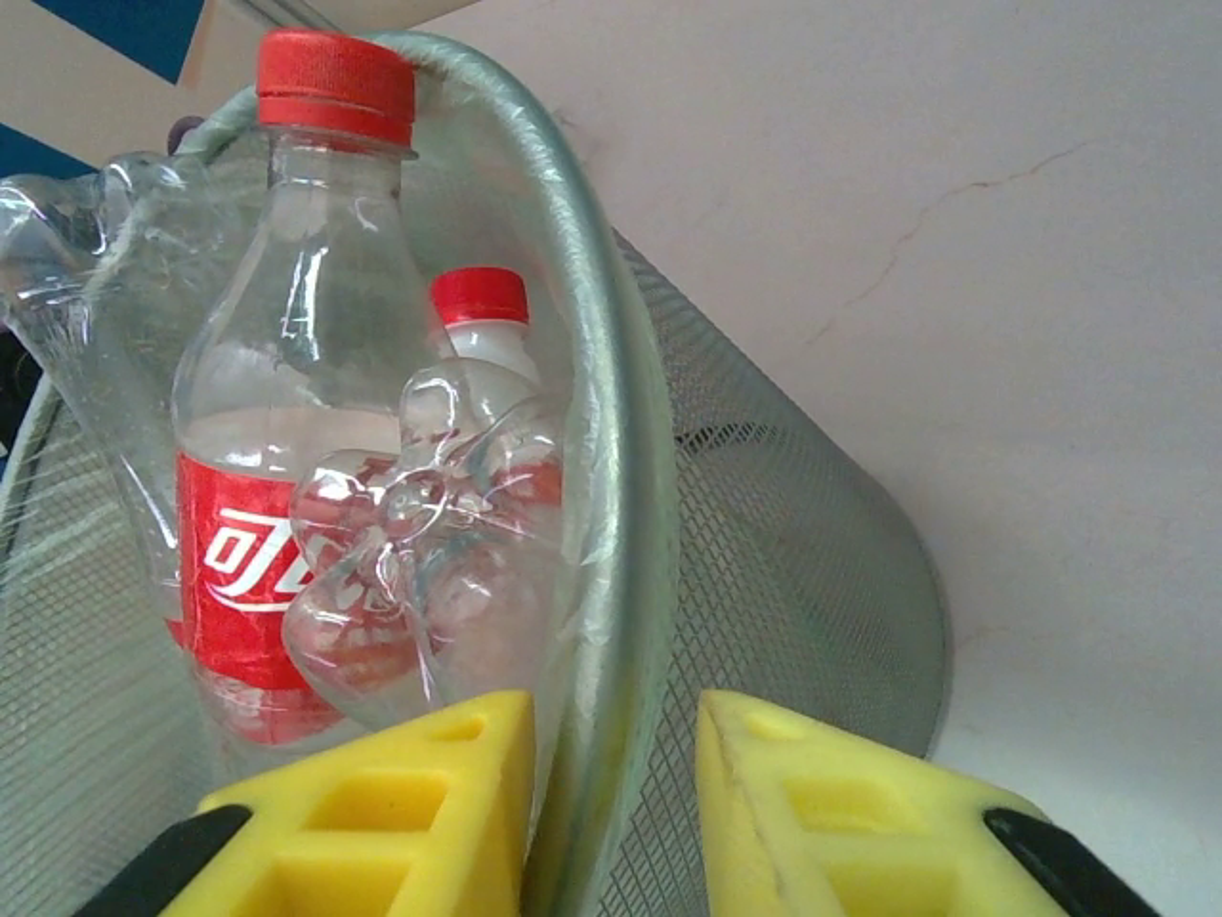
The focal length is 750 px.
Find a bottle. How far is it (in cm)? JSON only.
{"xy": [298, 363], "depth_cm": 15.0}
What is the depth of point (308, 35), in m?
0.13
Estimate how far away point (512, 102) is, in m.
0.13
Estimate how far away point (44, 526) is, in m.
0.25
